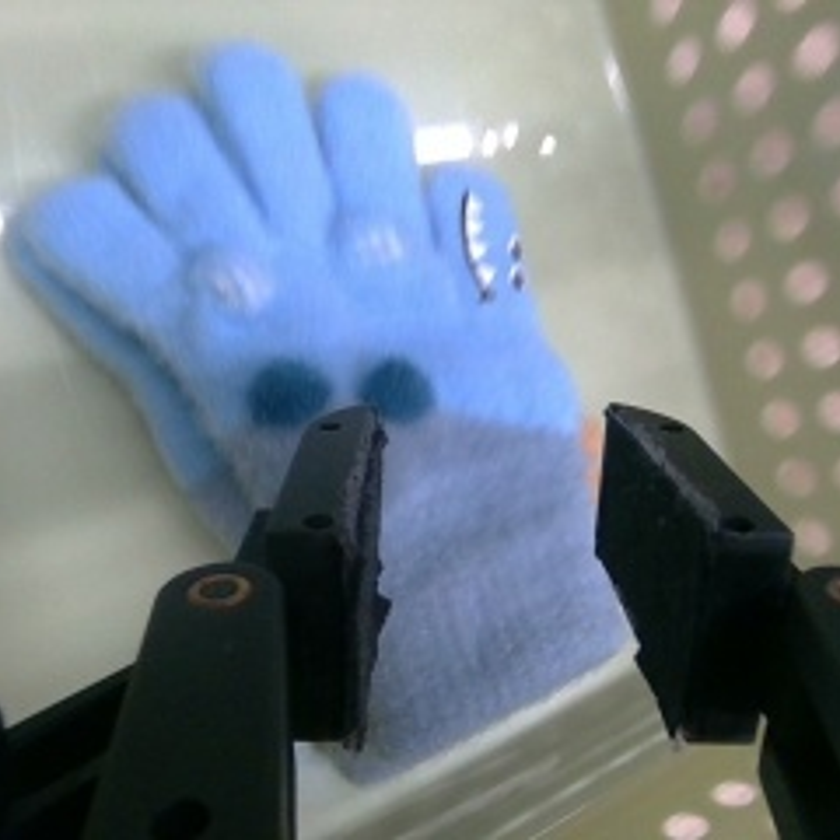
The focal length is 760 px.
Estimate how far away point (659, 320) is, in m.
0.20
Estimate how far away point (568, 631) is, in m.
0.13
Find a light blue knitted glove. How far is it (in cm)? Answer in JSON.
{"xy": [386, 351], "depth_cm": 13.0}
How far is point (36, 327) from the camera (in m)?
0.14
